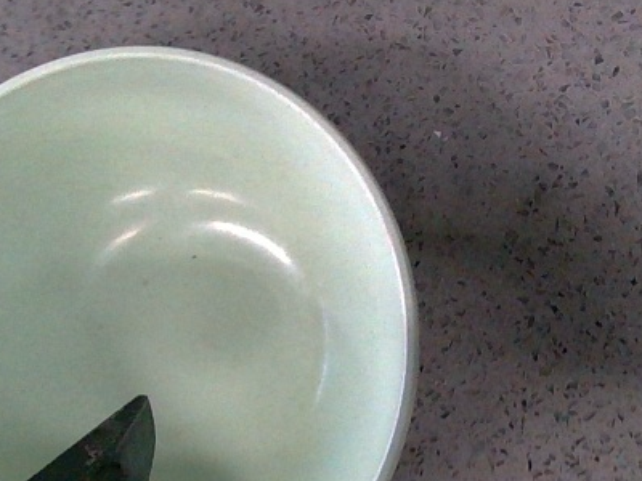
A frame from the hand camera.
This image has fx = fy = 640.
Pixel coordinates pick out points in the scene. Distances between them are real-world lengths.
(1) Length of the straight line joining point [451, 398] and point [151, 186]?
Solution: 0.102 metres
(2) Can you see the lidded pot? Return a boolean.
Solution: False
